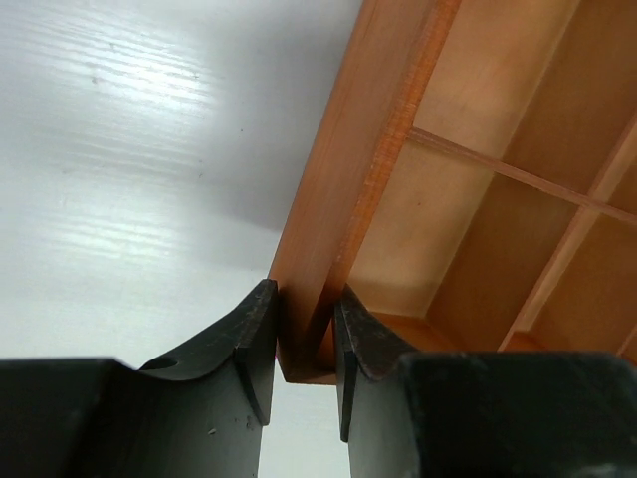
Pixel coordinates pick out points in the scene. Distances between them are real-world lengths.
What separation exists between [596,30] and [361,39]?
0.099m

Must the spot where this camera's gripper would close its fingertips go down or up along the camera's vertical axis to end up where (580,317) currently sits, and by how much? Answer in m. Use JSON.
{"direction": "down", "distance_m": 0.020}

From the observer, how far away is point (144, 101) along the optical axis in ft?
0.565

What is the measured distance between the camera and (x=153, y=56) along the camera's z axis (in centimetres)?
16.6

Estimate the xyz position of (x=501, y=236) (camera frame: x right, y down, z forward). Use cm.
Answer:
(8.0, -0.4, 17.3)

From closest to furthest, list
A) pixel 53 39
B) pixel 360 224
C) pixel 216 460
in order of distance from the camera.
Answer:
pixel 216 460 → pixel 360 224 → pixel 53 39

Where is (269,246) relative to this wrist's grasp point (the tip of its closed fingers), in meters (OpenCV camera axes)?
(-0.022, -0.015, 0.060)

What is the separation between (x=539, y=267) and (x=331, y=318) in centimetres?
9.1

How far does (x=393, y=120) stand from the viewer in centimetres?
10.6

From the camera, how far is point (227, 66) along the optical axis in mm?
173

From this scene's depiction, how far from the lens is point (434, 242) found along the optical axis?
18.6 centimetres

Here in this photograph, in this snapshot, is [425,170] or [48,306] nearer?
[425,170]

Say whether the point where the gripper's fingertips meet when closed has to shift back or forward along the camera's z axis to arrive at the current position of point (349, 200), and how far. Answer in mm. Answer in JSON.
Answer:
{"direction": "back", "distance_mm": 33}

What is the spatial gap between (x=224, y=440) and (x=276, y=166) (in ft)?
0.479

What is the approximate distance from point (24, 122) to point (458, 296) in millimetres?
209

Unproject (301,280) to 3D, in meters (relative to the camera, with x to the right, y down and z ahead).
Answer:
(-0.007, 0.012, 0.137)

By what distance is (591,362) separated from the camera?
0.034 meters

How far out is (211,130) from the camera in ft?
0.597

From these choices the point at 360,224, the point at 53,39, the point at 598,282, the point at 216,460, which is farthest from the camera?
the point at 598,282

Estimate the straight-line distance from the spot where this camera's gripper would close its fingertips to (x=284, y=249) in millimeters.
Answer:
23

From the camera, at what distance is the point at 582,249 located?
0.200m

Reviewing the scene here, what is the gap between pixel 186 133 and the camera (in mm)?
181

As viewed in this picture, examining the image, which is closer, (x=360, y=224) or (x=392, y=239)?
(x=360, y=224)

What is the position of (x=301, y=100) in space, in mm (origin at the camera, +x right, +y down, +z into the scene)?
(-10, -69, 185)

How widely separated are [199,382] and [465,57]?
16.4cm

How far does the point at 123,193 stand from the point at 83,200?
1.9 cm
